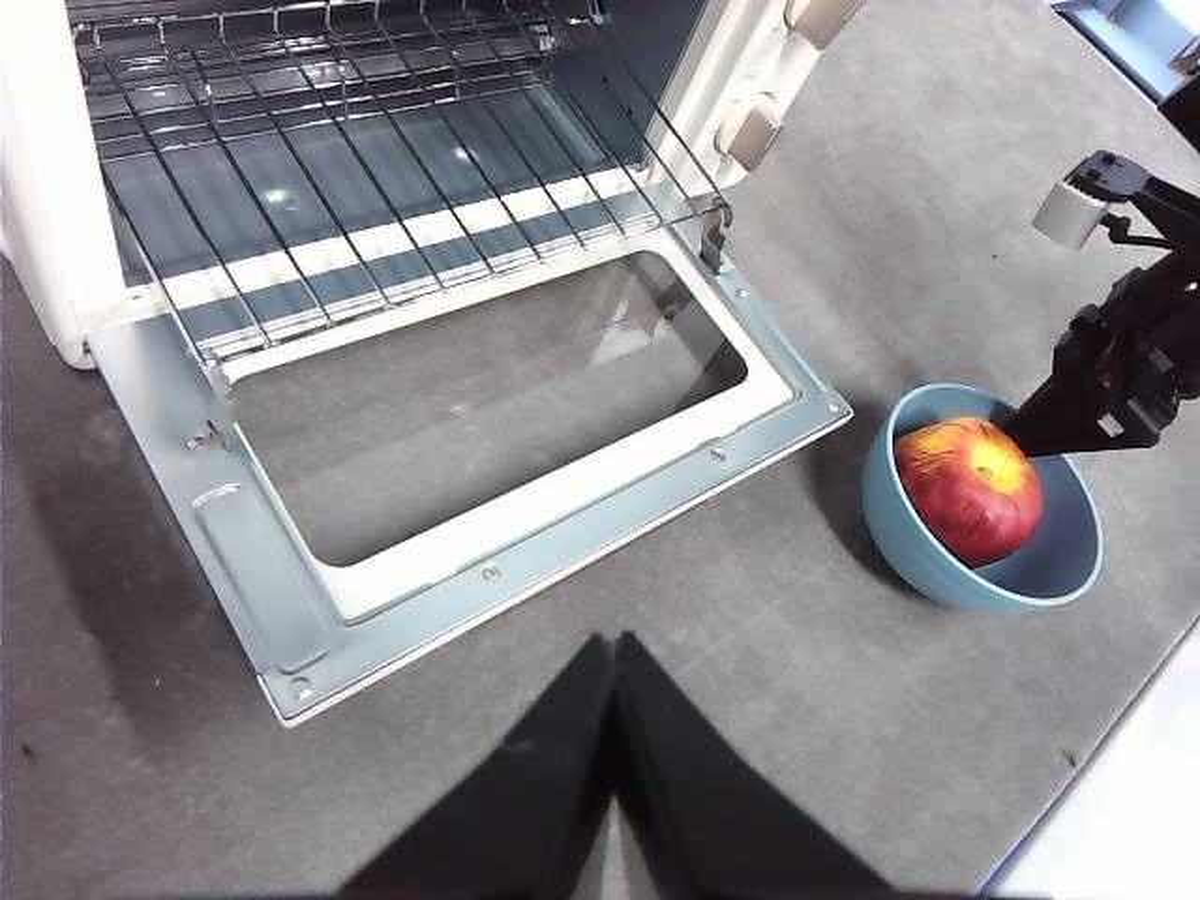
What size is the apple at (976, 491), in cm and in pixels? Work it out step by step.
True size ~ 6.8 cm
Endpoints: (942, 423), (1007, 554)
Size in the image = sqrt((1007 - 942)**2 + (554 - 423)**2) = 146 px
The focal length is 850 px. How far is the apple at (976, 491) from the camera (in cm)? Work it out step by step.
Depth = focal length * true size / size in the image = 850 * 6.8 / 146 = 39.6 cm
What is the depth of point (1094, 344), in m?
0.388
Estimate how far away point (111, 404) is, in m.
0.348
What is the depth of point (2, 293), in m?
0.357
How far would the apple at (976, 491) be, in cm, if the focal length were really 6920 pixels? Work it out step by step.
Depth = focal length * true size / size in the image = 6920 * 6.8 / 146 = 322.3 cm
